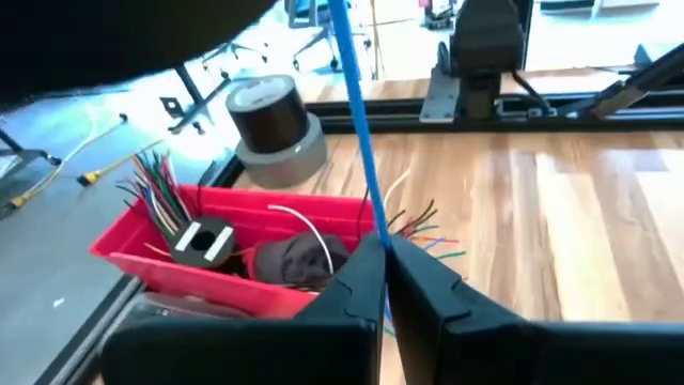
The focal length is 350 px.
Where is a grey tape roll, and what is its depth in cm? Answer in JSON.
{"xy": [279, 170], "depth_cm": 48.5}
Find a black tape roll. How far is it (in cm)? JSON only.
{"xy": [264, 105], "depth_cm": 43.8}
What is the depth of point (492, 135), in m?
0.473
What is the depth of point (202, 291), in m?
0.333
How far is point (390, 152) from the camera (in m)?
0.501
